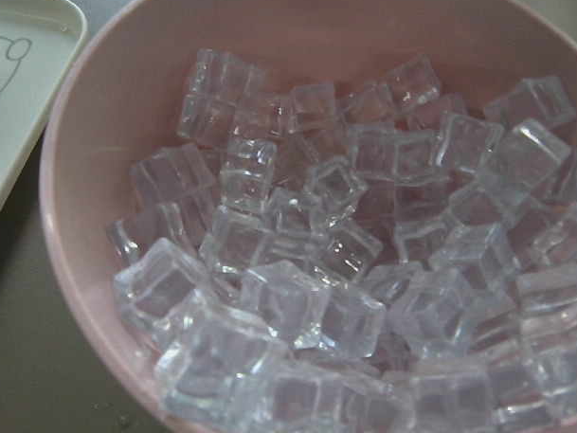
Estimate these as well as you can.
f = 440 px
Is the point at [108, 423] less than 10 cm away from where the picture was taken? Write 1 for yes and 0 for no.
0
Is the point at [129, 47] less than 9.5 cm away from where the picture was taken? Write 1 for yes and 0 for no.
0
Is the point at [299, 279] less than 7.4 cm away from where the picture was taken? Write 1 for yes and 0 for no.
0
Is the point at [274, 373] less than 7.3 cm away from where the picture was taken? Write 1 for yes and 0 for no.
0
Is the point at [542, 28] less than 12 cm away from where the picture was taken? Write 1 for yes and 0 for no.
0
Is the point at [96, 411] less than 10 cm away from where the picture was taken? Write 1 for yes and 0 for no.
0
